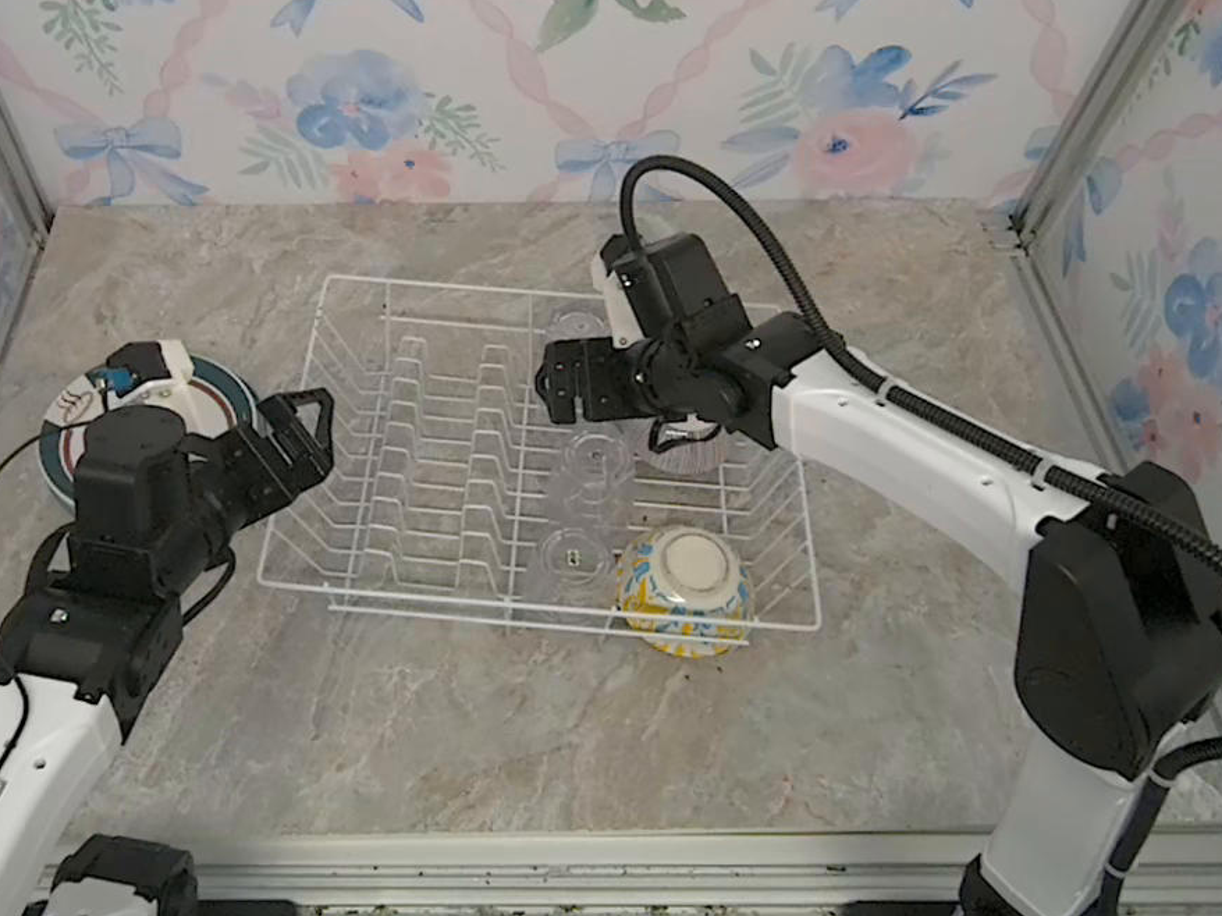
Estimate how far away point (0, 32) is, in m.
1.064
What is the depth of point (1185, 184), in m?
1.017
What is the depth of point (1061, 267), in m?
1.210
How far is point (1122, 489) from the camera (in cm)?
50.0
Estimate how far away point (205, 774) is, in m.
0.842
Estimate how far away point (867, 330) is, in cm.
112.4
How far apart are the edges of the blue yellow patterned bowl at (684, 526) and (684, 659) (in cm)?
10.8
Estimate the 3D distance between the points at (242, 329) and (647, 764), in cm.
59.8
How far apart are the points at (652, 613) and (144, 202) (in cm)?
76.8
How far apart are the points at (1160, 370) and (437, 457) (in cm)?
72.7
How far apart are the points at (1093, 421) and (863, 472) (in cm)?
63.8
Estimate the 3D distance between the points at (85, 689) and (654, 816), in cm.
49.2
